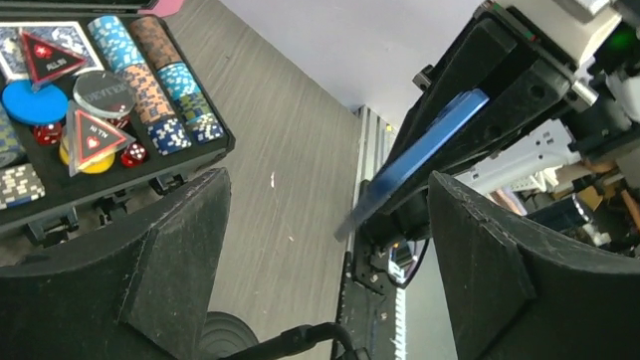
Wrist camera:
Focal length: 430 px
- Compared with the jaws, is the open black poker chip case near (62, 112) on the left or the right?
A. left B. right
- A.
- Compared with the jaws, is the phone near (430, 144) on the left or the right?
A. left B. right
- B.
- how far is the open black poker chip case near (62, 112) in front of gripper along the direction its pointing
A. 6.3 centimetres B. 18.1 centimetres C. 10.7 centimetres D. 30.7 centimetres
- B.
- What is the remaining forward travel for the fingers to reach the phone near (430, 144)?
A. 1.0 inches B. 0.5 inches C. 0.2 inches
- A.
